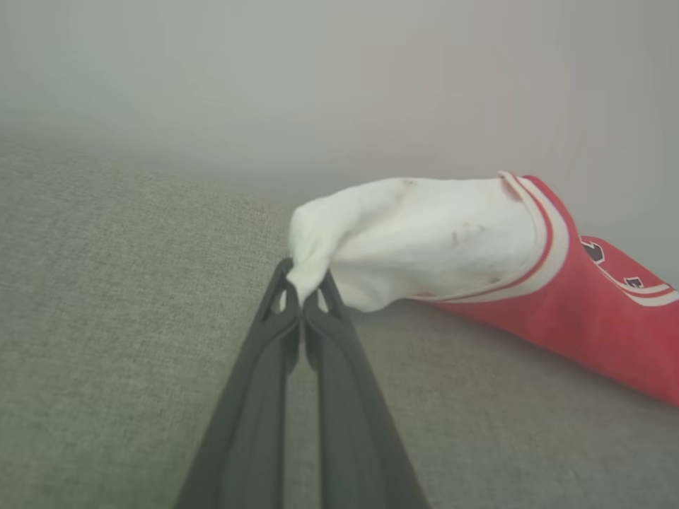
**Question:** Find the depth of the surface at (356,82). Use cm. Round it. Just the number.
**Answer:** 32

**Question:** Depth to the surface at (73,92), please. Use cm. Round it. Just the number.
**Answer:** 32

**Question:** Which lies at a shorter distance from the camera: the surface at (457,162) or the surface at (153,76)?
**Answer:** surface at (153,76)

